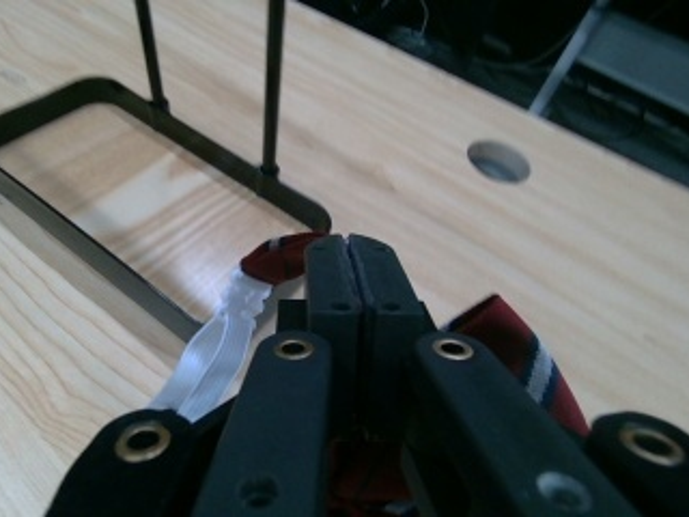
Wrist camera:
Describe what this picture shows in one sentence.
A black gripper is over a light wooden table, with dark red striped fabric and a white band around it and a dark metal frame on the left.
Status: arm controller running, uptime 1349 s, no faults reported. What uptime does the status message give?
1349 s
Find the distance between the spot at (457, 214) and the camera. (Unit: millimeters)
~322 mm
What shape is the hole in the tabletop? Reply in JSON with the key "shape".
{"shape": "round"}
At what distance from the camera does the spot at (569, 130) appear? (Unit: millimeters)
~1725 mm
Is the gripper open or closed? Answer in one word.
Closed
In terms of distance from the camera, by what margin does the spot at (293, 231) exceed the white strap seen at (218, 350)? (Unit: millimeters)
~67 mm
